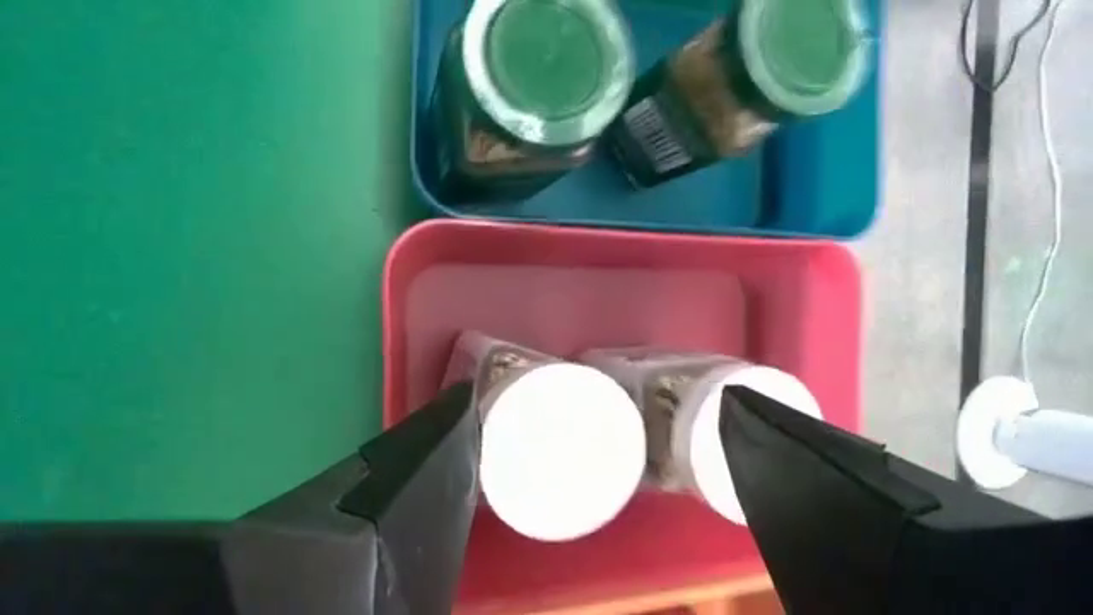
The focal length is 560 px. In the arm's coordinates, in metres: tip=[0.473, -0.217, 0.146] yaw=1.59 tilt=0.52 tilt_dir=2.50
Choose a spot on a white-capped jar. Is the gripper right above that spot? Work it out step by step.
White-capped jar: pixel (564, 429)
Spot straight below the gripper: (553, 388)
Error right in the picture ≈ 0.003 m
Error up in the picture ≈ -0.010 m
Picture right, in the arm's axes = (cos(yaw), sin(yaw)) = (cos(1.59), sin(1.59)) = (-0.019, 1.000)
Picture up, in the arm's axes = (-sin(yaw), cos(yaw)) = (-1.000, -0.019)
Move = error right · picture right + error up · picture up = 0.003 · (-0.019, 1.000) + (-0.010) · (-1.000, -0.019) = (0.010, 0.003) m
Goal = tip + move = (0.473, -0.217) + (0.010, 0.003) = (0.483, -0.214) m
Distance to move = √(0.010² + 0.003²) = 0.010 m
Lined up (within 0.02 m)? 0.010 < 0.02, so yes
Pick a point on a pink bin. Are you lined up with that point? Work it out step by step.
Pink bin: pixel (567, 291)
Spot straight below the gripper: (553, 388)
Error right in the picture ≈ 0.041 m
Error up in the picture ≈ 0.033 m
Picture right, in the arm's axes = (cos(yaw), sin(yaw)) = (cos(1.59), sin(1.59)) = (-0.019, 1.000)
Picture up, in the arm's axes = (-sin(yaw), cos(yaw)) = (-1.000, -0.019)
Move = error right · picture right + error up · picture up = 0.041 · (-0.019, 1.000) + 0.033 · (-1.000, -0.019) = (-0.034, 0.040) m
Goal = tip + move = (0.473, -0.217) + (-0.034, 0.040) = (0.439, -0.177) m
Distance to move = √((-0.034)² + 0.040²) = 0.052 m
Lined up (within 0.02 m)? 0.052 ≥ 0.02, so no
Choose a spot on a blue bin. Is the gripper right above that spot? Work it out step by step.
Blue bin: pixel (794, 190)
Spot straight below the gripper: (553, 388)
Error right in the picture ≈ 0.145 m
Error up in the picture ≈ 0.081 m
Picture right, in the arm's axes = (cos(yaw), sin(yaw)) = (cos(1.59), sin(1.59)) = (-0.019, 1.000)
Picture up, in the arm's axes = (-sin(yaw), cos(yaw)) = (-1.000, -0.019)
Move = error right · picture right + error up · picture up = 0.145 · (-0.019, 1.000) + 0.081 · (-1.000, -0.019) = (-0.084, 0.143) m
Goal = tip + move = (0.473, -0.217) + (-0.084, 0.143) = (0.389, -0.074) m
Distance to move = √((-0.084)² + 0.143²) = 0.166 m
Lined up (within 0.02 m)? 0.166 ≥ 0.02, so no
